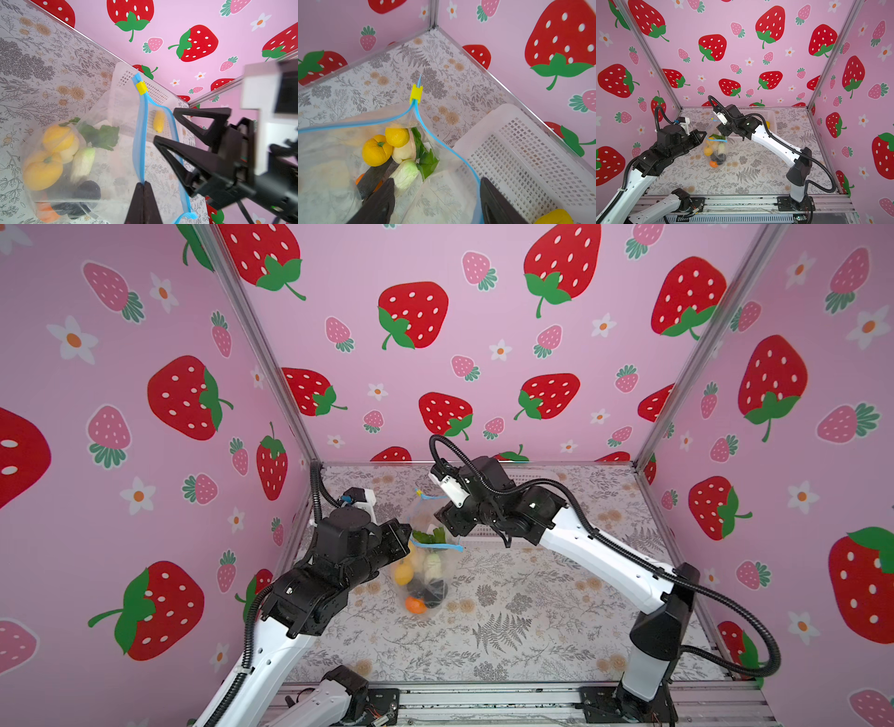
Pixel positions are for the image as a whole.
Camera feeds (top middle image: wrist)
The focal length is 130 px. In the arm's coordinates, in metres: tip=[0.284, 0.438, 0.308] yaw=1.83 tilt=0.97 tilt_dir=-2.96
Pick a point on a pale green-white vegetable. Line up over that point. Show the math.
Pale green-white vegetable: at (406, 173)
Spot straight below the gripper: (424, 186)
Gap right in the picture: about -0.042 m
Gap up in the picture: about 0.025 m
Picture right, in the arm's axes = (cos(yaw), sin(yaw)) = (cos(1.83), sin(1.83)) = (-0.256, 0.967)
Picture up, in the arm's axes = (-sin(yaw), cos(yaw)) = (-0.967, -0.256)
Move = gap right * picture right + gap up * picture up = -0.042 * (-0.256, 0.967) + 0.025 * (-0.967, -0.256) = (-0.013, -0.047) m
Target = tip + move = (0.284, 0.438) + (-0.013, -0.047) = (0.271, 0.391) m
Length of the move = sqrt((-0.013)^2 + (-0.047)^2) = 0.049 m
Already lined up (within 0.02 m)? 0.049 >= 0.02, so no
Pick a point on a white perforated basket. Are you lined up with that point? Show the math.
White perforated basket: at (534, 160)
Spot straight below the gripper: (424, 186)
Gap right in the picture: about 0.316 m
Gap up in the picture: about 0.060 m
Picture right, in the arm's axes = (cos(yaw), sin(yaw)) = (cos(1.83), sin(1.83)) = (-0.256, 0.967)
Picture up, in the arm's axes = (-sin(yaw), cos(yaw)) = (-0.967, -0.256)
Move = gap right * picture right + gap up * picture up = 0.316 * (-0.256, 0.967) + 0.060 * (-0.967, -0.256) = (-0.139, 0.290) m
Target = tip + move = (0.284, 0.438) + (-0.139, 0.290) = (0.145, 0.728) m
Length of the move = sqrt((-0.139)^2 + 0.290^2) = 0.322 m
Lined up (within 0.02 m)? 0.322 >= 0.02, so no
